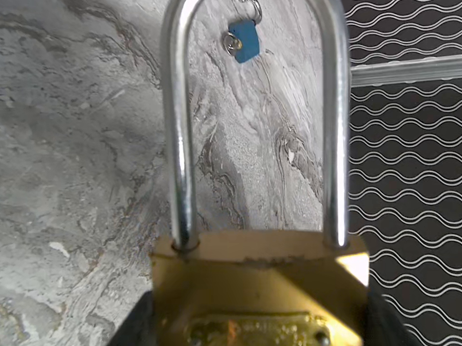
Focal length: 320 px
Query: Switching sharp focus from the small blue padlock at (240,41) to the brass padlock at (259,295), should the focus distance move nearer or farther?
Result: Nearer.
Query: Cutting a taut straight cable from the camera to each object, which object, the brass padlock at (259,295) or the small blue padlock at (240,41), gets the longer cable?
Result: The small blue padlock.
